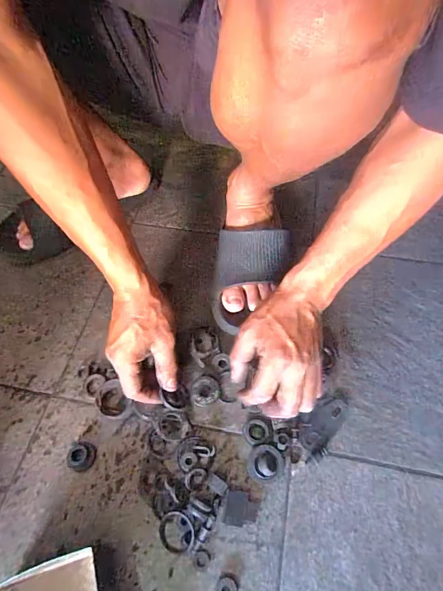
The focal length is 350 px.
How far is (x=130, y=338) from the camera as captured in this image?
14.52 inches

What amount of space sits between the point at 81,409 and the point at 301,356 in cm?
27.0

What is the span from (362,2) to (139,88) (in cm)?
34.2

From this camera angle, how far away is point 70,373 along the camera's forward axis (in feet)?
1.486

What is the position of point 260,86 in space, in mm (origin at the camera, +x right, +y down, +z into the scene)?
(26, -140, 237)

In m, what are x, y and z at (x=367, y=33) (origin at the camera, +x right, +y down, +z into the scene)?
(0.072, -0.129, 0.174)

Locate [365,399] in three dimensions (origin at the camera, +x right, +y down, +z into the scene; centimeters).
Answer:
(17.3, 12.4, 42.4)

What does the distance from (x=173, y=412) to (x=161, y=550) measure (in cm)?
13.2

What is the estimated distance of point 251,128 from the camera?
0.974ft

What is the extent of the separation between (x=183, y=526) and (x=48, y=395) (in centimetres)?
22.2

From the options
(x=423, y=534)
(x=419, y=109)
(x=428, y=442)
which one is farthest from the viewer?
(x=428, y=442)

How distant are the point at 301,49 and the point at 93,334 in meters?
0.412

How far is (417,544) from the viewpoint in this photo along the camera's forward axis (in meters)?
0.343

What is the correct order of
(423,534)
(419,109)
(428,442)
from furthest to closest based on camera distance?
1. (428,442)
2. (423,534)
3. (419,109)

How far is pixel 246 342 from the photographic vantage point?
0.374 m

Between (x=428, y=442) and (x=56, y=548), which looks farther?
(x=428, y=442)

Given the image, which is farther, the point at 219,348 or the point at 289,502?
the point at 219,348

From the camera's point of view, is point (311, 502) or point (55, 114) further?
point (311, 502)

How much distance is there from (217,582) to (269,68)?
1.400ft

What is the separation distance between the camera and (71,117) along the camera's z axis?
33.2 cm

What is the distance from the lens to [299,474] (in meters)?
0.381

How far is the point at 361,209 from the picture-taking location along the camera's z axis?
1.163 feet

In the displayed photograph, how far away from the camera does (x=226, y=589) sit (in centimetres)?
33.1
